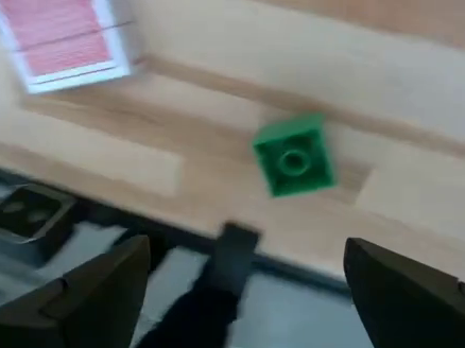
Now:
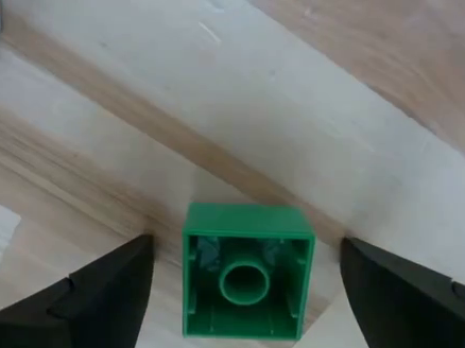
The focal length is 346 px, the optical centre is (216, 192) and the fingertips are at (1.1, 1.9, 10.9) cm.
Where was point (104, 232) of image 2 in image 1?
[224, 154]
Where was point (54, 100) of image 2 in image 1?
[183, 92]
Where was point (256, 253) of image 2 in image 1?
[299, 144]
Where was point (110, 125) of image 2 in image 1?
[214, 96]
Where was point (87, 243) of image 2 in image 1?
[217, 161]
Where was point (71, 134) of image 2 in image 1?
[195, 106]
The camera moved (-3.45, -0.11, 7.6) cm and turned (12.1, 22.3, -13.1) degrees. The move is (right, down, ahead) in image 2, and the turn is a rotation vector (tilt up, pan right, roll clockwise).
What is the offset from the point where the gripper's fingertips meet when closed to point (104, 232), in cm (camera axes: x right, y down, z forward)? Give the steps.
Same point in image 1: (224, 154)
Lens distortion: small
With the camera's turn undone = (224, 154) rotated by (-12.1, -22.3, 13.1) degrees = (85, 214)
Disparity in x = 85 − 104 = -19 px
Pixels from centre = 85 − 216 = -131 px
Depth = (focal length × move right − pixels from centre × move ahead) ÷ disparity = (346 × (-3.45) − (-131) × 7.6) ÷ (-19) = (-1193.7 − (-995.6)) ÷ (-19) = -198.1 ÷ (-19) = 10.4 cm
Right of the camera = (x − centre x) × depth ÷ focal length = (104 − 216) × 10.4 ÷ 346 = -3.4 cm
Down from the camera = (y − centre y) × depth ÷ focal length = (232 − 192) × 10.4 ÷ 346 = 1.2 cm
Offset = (right, down, depth) − fingertips = (-3.4, 1.2, 10.4) − (1.1, 1.9, 10.9) = (-4.5, -0.7, -0.5) cm
Between the fingers? maybe
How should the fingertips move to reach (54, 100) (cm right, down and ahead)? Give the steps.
Same point in image 1: (183, 92)
Lens distortion: small
With the camera's turn undone = (183, 92) rotated by (-12.1, -22.3, 13.1) degrees = (58, 140)
Disparity in y = 140 − 100 = 40 px
Pixels from centre = 140 − 192 = -52 px
Depth = (focal length × move down − pixels from centre × move ahead) ÷ disparity = (346 × (-0.11) − (-52) × 7.6) ÷ 40 = (-38.06 − (-395.2)) ÷ 40 = 357.14 ÷ 40 = 8.9 cm
Right of the camera = (x − centre x) × depth ÷ focal length = (54 − 216) × 8.9 ÷ 346 = -4.2 cm
Down from the camera = (y − centre y) × depth ÷ focal length = (100 − 192) × 8.9 ÷ 346 = -2.4 cm
Offset = (right, down, depth) − fingertips = (-4.2, -2.4, 8.9) − (1.1, 1.9, 10.9) = (-5.3, -4.3, -2.0) cm
Between the fingers? no
